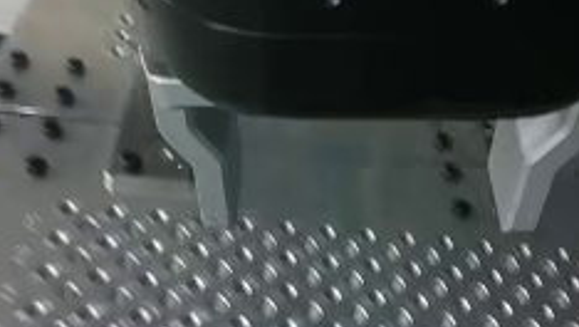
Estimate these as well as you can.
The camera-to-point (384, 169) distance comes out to four hundred five millimetres.
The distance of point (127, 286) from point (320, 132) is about one hundred fifty-two millimetres.
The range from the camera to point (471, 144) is four hundred thirty-five millimetres.
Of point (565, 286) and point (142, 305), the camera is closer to point (142, 305).
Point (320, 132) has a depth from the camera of four hundred twenty-one millimetres.
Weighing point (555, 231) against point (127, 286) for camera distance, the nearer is point (127, 286).
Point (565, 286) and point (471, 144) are one hundred nine millimetres apart.
